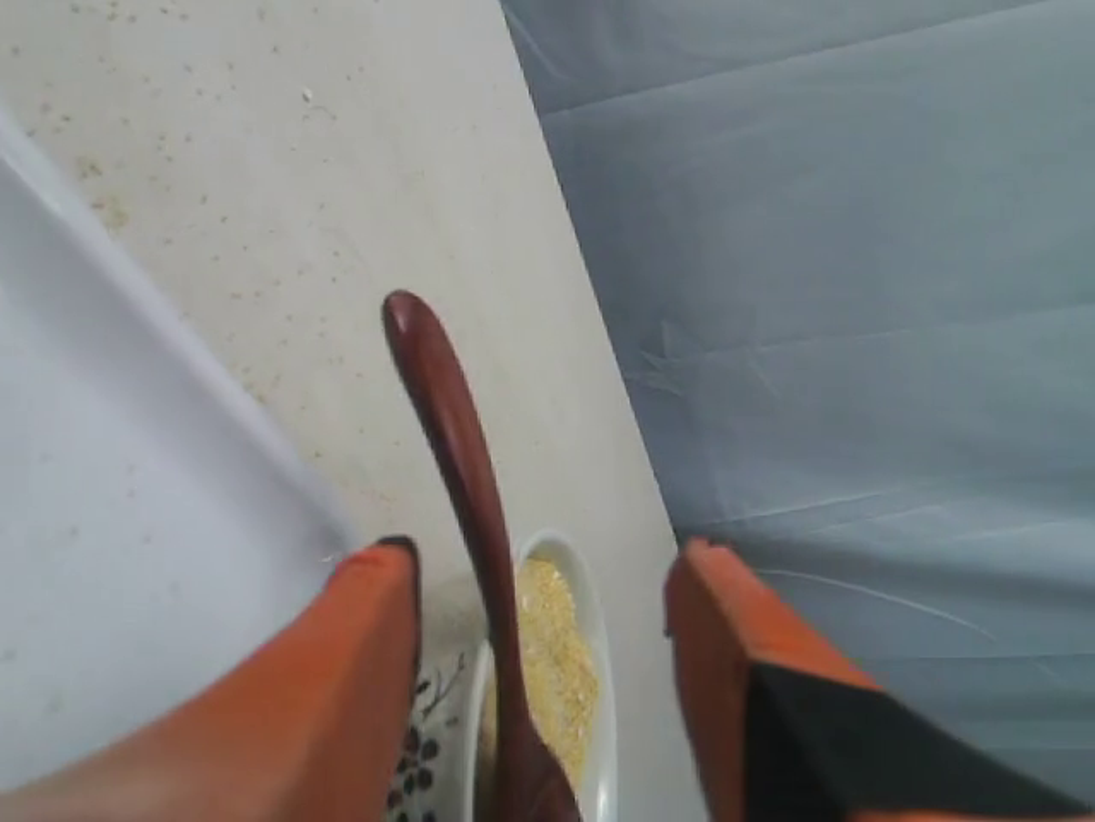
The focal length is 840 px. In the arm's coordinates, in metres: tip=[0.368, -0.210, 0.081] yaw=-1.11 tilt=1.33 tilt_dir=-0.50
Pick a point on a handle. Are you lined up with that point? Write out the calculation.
Handle: at (449, 411)
Spot straight below the gripper: (52, 593)
Error right in the image ≈ 0.026 m
Error up in the image ≈ 0.033 m
Image right, in the arm's axes = (cos(yaw), sin(yaw)) = (cos(-1.11), sin(-1.11)) = (0.445, -0.896)
Image up, in the arm's axes = (-sin(yaw), cos(yaw)) = (0.896, 0.445)
Move = error right · image right + error up · image up = 0.026 · (0.445, -0.896) + 0.033 · (0.896, 0.445) = (0.041, -0.009) m
Goal = tip + move = (0.368, -0.210) + (0.041, -0.009) = (0.409, -0.219) m
Length of the move = √(0.041² + (-0.009)²) = 0.042 m
Lined up (within 0.02 m)? 0.042 ≥ 0.02, so no
